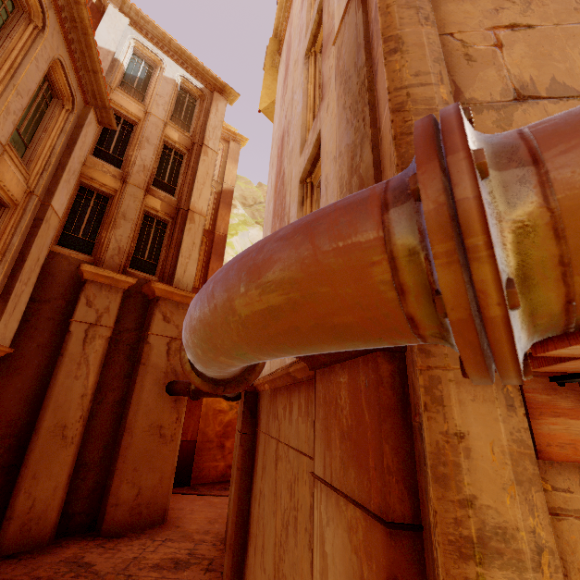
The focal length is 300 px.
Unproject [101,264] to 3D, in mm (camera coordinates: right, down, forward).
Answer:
(-6500, -899, 10219)

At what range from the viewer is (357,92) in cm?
270

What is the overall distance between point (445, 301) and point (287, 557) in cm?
384

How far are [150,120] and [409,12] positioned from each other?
46.0 ft

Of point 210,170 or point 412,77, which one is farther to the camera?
point 210,170

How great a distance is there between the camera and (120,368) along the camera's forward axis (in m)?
10.1

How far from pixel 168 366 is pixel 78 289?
3.91 metres

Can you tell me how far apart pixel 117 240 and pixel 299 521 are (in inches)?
427

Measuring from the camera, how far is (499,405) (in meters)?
1.05

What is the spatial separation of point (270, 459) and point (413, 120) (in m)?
4.68

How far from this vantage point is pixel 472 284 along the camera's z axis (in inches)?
21.9

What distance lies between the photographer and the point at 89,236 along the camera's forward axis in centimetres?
1056

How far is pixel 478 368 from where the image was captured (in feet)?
2.07

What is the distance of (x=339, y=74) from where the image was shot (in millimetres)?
3385

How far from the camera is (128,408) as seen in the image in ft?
31.7

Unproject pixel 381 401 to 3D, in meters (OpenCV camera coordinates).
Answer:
(0.44, 0.54, 1.43)

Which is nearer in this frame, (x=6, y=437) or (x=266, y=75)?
(x=6, y=437)

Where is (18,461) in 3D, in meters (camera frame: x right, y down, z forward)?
(-7.19, 4.54, 7.93)

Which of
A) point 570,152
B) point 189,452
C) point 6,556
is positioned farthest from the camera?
point 189,452

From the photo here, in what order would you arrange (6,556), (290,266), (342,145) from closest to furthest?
(290,266)
(342,145)
(6,556)

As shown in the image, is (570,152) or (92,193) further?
(92,193)

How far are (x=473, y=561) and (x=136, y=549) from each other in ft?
33.0

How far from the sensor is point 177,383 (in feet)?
33.1
